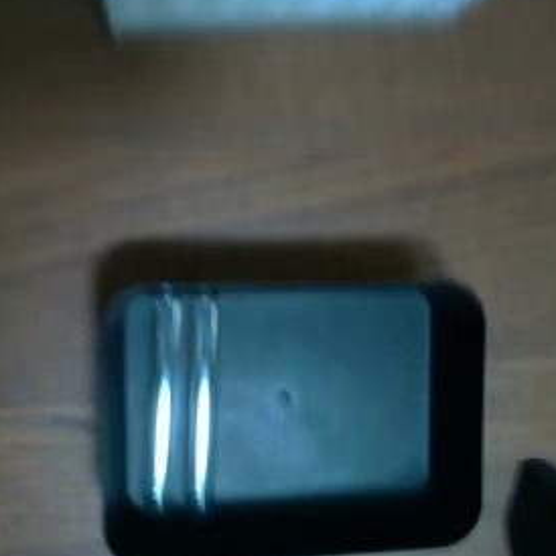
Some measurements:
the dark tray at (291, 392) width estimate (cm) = 19.4
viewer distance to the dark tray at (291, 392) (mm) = 351
